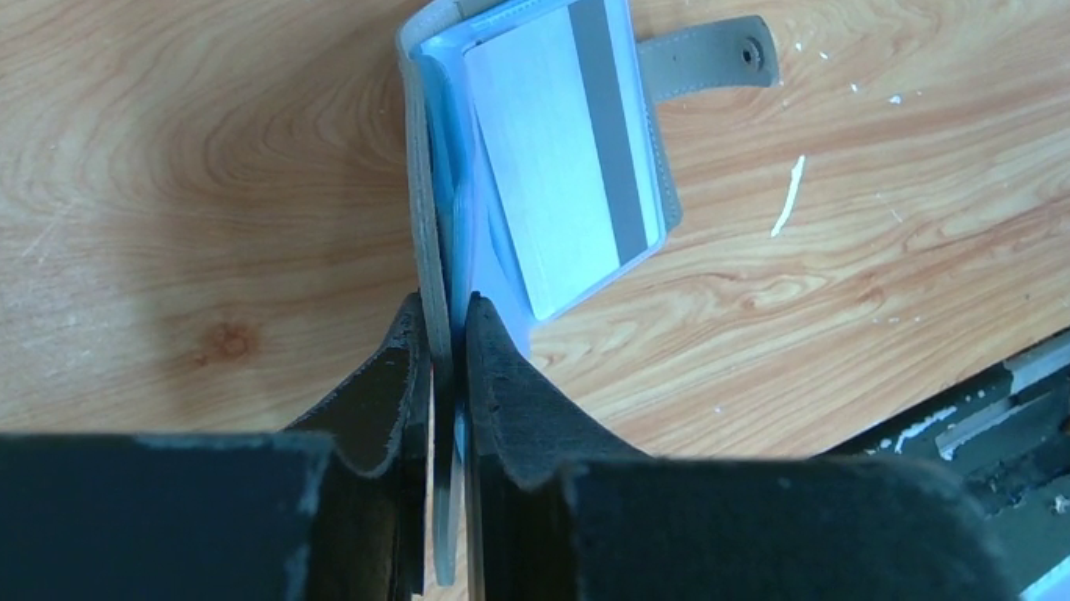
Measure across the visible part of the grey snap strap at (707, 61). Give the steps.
Real span ≈ 2.1 cm
Edge pixels: (702, 26), (712, 88)
Span in the image = √((712 − 702)² + (88 − 26)²) = 63 px
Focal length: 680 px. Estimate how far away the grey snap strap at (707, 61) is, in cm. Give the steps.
Depth = focal length × real span ÷ span in the image = 680 × 2.1 ÷ 63 = 22.7 cm
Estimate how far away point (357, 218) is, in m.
0.19
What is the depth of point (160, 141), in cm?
16.8
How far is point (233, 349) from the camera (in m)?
0.18
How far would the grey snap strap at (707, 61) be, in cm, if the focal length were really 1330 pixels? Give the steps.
Depth = focal length × real span ÷ span in the image = 1330 × 2.1 ÷ 63 = 44.3 cm
